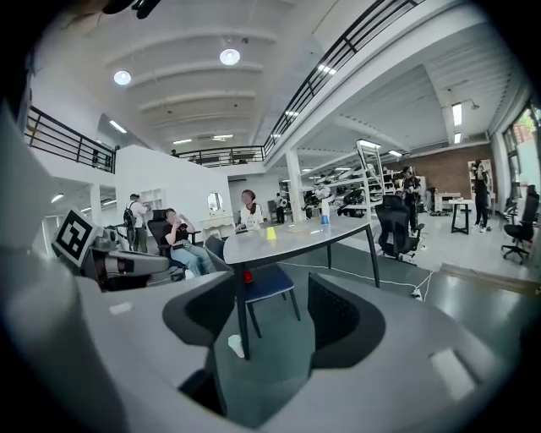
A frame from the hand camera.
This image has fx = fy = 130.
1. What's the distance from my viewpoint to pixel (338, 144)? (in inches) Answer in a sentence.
From where the picture was taken, pixel (338, 144) is about 152.0 inches away.
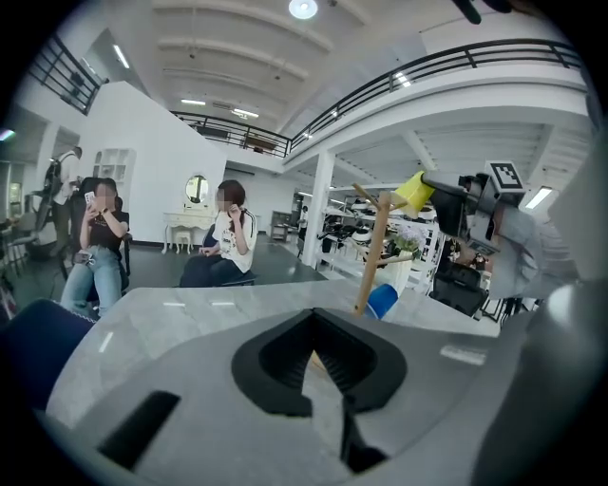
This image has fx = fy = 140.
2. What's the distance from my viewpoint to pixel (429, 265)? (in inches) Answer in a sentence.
From where the picture was taken, pixel (429, 265) is about 45.5 inches away.
